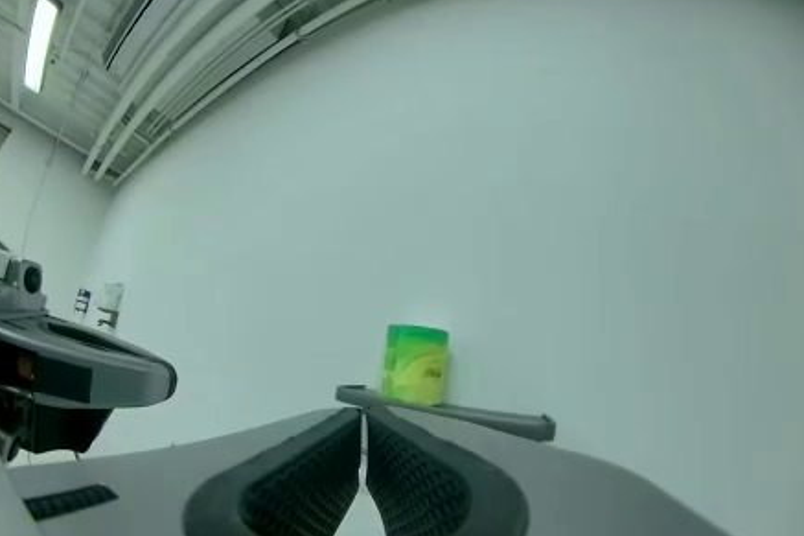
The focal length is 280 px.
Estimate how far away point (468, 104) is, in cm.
58.4
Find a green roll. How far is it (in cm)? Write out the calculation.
Position in the image: (416, 350)
Edge pixels: (385, 360), (445, 369)
Apparent size = sqrt((445 - 385)^2 + (369 - 360)^2) = 61 px
True size: about 8.4 cm
Depth = focal length * true size / apparent size = 280 * 8.4 / 61 = 38.6 cm
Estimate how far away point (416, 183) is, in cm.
57.4
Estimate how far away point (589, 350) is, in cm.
32.7
